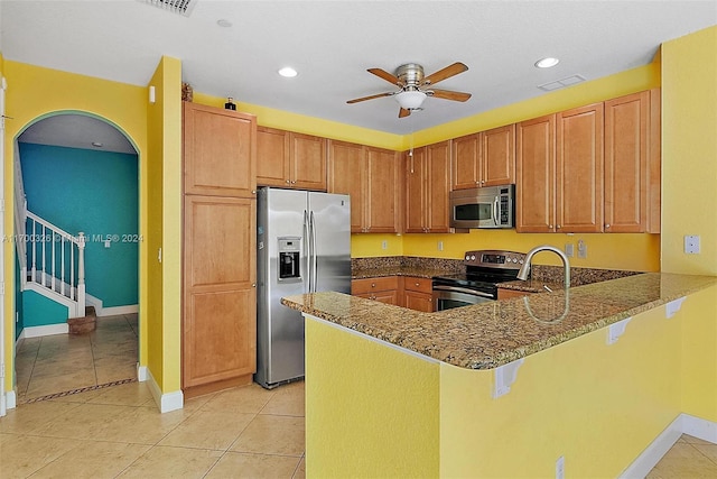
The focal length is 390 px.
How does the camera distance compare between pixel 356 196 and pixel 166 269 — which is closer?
pixel 166 269

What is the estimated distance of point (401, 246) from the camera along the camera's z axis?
525cm

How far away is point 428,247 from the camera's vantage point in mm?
4891

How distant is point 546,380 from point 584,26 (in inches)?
85.6

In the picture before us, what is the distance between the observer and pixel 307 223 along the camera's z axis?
141 inches

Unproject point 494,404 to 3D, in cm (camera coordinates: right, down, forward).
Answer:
(45, 54, 128)

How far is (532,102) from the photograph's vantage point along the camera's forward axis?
3.73m

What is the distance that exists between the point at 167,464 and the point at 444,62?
3.23 meters

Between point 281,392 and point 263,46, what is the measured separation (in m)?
2.71

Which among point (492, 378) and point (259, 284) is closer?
point (492, 378)

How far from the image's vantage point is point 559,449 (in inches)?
62.2

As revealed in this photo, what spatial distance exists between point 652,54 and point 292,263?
3.17m

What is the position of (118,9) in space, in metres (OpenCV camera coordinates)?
(-1.40, -1.34, 2.28)

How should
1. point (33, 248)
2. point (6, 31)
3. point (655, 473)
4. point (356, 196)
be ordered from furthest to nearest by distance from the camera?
point (33, 248), point (356, 196), point (6, 31), point (655, 473)

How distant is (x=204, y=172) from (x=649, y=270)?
3593 mm

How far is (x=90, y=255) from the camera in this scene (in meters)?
6.02

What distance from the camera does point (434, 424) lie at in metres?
1.11

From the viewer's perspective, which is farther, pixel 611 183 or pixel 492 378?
pixel 611 183

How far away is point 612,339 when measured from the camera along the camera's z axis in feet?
6.05

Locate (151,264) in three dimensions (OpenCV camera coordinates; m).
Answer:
(-1.77, 0.21, 3.35)

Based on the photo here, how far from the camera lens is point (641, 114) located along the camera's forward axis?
2.78 metres

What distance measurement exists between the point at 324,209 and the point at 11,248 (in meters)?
2.46

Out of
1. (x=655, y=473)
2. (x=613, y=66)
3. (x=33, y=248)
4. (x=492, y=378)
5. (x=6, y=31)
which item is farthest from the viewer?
(x=33, y=248)
